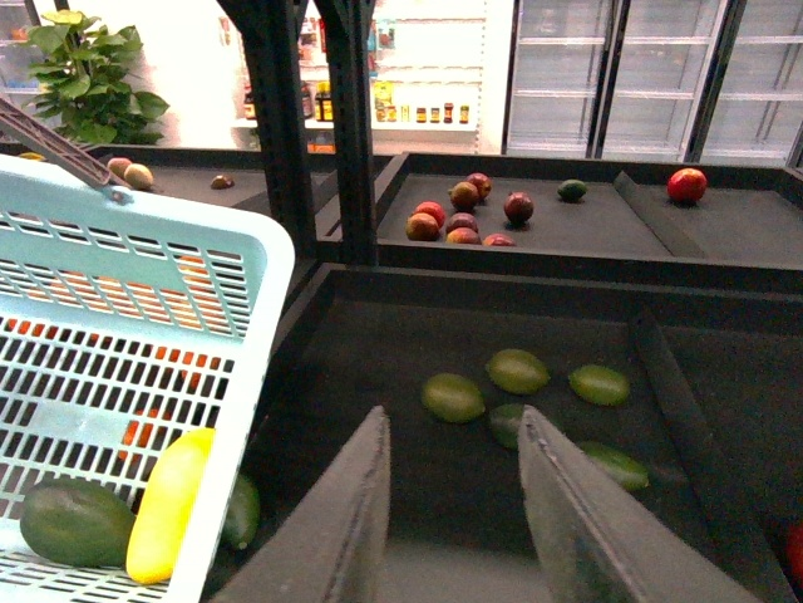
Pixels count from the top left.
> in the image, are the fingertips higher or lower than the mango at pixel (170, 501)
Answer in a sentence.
The fingertips are higher in the image.
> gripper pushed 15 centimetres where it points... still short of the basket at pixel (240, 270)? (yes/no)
Yes.
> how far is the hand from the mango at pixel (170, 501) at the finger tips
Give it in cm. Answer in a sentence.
The Euclidean distance from the gripper fingertips to the mango at pixel (170, 501) is 35.5 centimetres.
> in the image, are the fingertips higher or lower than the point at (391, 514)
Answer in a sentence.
In the image, the fingertips appear higher than the point at (391, 514).
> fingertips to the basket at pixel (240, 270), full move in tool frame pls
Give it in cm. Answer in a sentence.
Using the gripper's own axes, the move from the fingertips to the basket at pixel (240, 270) is 13.2 centimetres to the left, 9.6 centimetres down and 26.7 centimetres forward.
